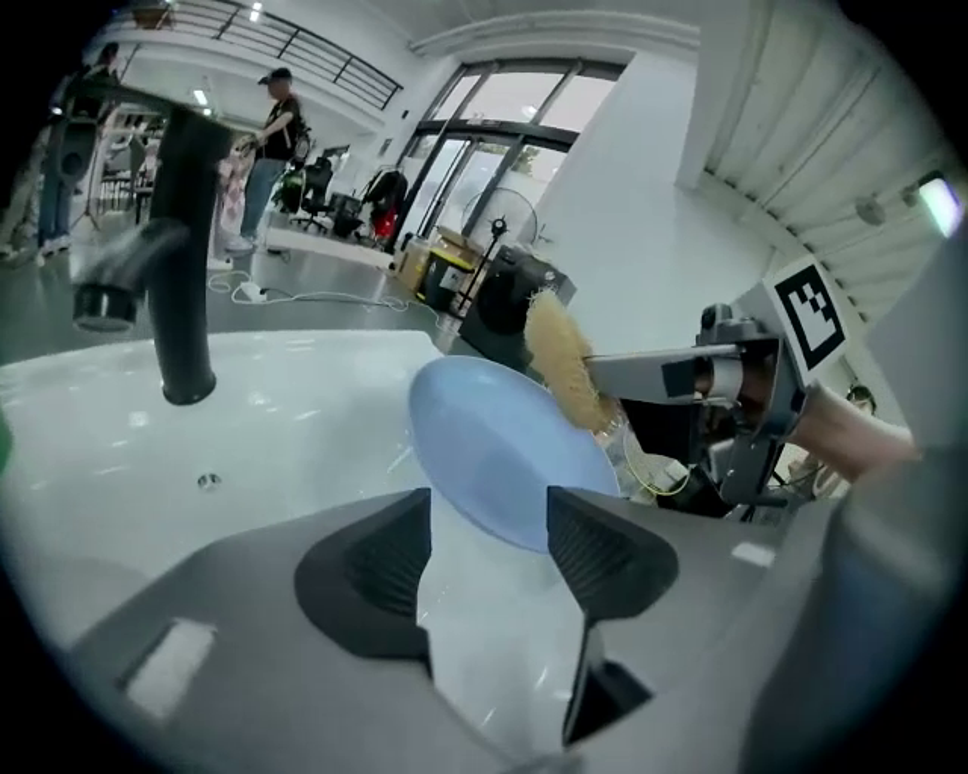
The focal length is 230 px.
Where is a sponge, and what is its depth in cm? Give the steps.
Position in the image: (560, 351)
Edge pixels: (529, 307), (607, 426)
Apparent size = sqrt((607 - 529)^2 + (426 - 307)^2) = 142 px
Actual size ≈ 9.5 cm
Depth = focal length * actual size / apparent size = 230 * 9.5 / 142 = 15.4 cm
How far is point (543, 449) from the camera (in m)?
0.268
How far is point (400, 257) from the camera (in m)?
2.407
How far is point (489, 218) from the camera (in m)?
2.632
